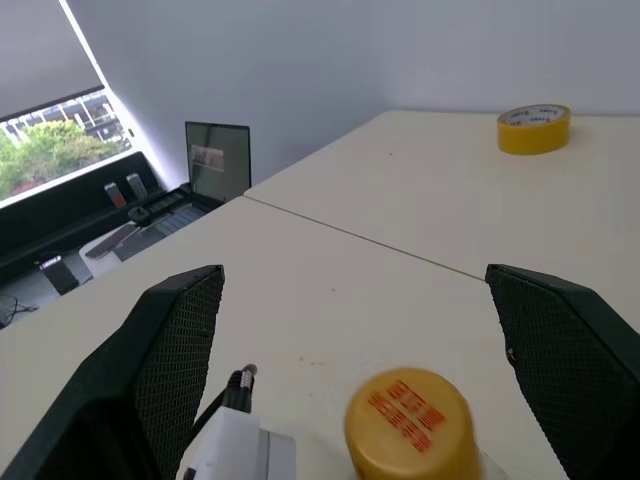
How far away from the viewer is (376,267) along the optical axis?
1.297ft

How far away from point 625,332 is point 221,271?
8.6cm

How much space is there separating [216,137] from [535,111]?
64.3cm

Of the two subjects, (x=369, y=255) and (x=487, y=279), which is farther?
(x=369, y=255)

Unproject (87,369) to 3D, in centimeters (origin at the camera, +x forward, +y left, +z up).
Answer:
(6.1, 3.5, -2.0)

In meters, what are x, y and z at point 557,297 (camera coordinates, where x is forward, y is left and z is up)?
(0.074, -0.046, -0.011)

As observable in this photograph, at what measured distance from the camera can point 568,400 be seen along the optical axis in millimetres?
72

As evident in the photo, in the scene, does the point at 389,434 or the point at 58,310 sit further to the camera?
the point at 58,310

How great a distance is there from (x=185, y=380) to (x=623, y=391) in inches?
2.95

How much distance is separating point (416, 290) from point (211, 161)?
71.2 centimetres

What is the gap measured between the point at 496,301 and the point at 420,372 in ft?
0.090

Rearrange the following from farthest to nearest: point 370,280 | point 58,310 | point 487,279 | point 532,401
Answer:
point 58,310 → point 370,280 → point 487,279 → point 532,401

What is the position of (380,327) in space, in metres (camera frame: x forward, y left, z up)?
(0.326, -0.053, -0.072)

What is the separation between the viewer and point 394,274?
37.8 centimetres

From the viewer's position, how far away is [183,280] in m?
0.085

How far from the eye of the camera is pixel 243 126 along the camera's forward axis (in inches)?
32.06

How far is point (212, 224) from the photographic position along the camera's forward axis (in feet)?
1.951

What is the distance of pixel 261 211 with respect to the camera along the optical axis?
585 millimetres

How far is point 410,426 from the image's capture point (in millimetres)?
95

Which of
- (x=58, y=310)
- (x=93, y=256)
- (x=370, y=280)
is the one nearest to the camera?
(x=370, y=280)

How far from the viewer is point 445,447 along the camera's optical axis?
0.088 meters

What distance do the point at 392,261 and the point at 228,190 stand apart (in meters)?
0.607

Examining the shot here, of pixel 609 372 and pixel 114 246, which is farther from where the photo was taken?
pixel 114 246
